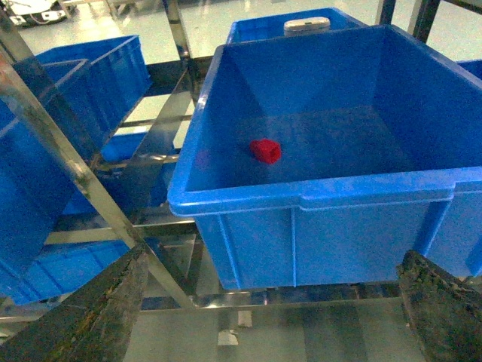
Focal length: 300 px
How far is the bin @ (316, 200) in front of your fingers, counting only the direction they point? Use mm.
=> 128 mm
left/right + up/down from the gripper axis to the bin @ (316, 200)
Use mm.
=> right by 45 mm and down by 60 mm
